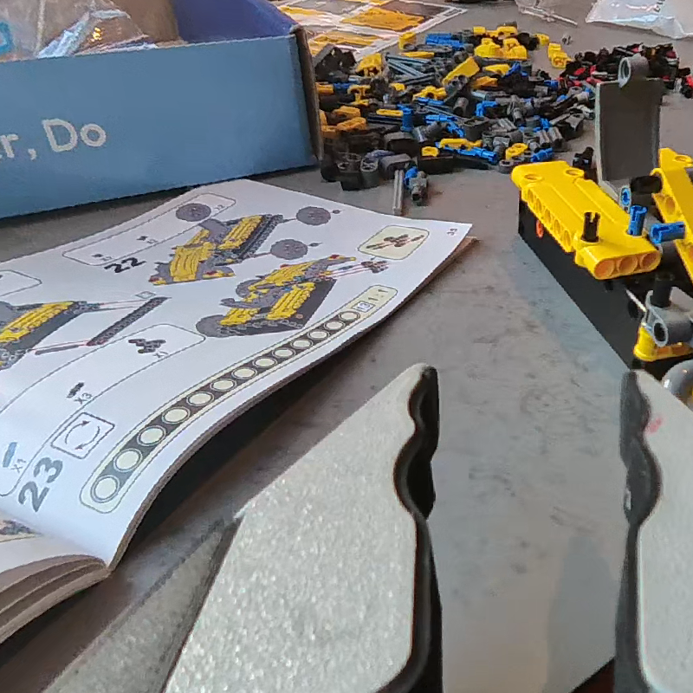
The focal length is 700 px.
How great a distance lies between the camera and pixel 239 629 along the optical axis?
8.0 cm

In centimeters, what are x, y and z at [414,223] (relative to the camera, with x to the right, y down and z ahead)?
(3.1, -4.8, 29.7)

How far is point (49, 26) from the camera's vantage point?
1.464ft

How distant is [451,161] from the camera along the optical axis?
34.1cm

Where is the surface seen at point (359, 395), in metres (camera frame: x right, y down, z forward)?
(0.006, 0.016, 0.216)

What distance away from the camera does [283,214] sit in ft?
1.03

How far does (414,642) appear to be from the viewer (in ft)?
0.24

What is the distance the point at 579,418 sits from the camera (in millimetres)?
194

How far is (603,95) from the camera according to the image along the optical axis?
232mm

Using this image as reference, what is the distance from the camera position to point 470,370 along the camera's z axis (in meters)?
0.22

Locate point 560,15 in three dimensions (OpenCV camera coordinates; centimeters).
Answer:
(17.6, -26.0, 56.8)

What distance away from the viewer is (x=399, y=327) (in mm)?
243
